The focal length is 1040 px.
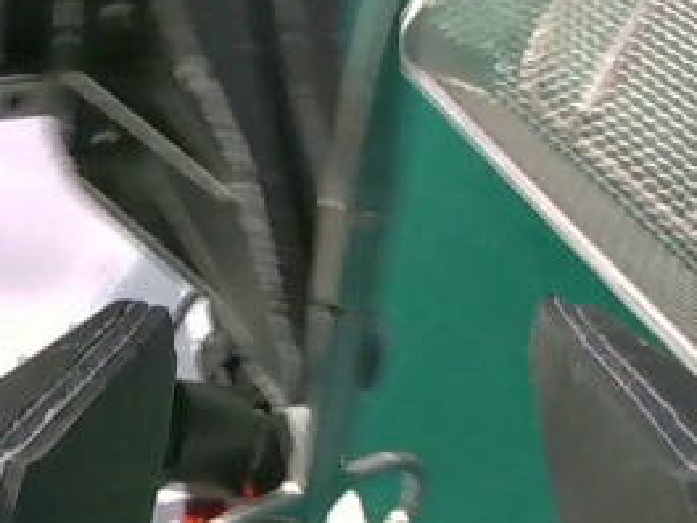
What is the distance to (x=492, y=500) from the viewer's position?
1.639 ft

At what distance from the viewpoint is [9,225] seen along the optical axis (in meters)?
0.878

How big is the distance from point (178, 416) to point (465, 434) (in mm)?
188

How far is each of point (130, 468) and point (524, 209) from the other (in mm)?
419

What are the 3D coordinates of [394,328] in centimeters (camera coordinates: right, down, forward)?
(2.6, 3.7, 58.9)

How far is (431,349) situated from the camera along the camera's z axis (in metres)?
0.559

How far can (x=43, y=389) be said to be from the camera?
103 mm

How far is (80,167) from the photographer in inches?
8.38

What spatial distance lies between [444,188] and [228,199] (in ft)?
1.326

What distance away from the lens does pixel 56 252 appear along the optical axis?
91.0 cm

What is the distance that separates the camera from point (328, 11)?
187mm

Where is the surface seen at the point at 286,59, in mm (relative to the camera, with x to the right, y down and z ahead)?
(-11, -36, 182)

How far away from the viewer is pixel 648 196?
17.99 inches

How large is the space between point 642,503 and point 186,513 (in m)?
0.627

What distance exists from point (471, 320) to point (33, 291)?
1.699 ft

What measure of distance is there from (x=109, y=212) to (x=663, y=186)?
30.6 cm

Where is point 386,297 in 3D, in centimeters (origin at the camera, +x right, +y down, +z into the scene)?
(2.2, 1.9, 60.2)

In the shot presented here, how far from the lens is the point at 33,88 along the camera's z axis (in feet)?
0.700
